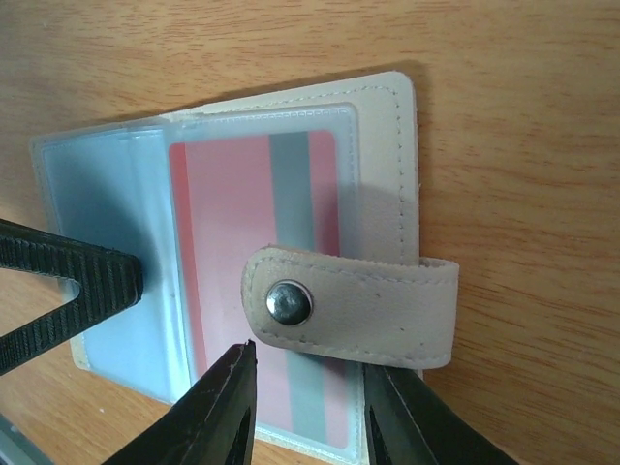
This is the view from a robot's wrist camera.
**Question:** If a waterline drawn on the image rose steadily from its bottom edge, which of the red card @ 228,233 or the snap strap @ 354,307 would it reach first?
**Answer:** The snap strap

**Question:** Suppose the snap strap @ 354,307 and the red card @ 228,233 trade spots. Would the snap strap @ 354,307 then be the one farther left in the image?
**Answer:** Yes

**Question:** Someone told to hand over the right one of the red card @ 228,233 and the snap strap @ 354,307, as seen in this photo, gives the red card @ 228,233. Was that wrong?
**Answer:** Yes

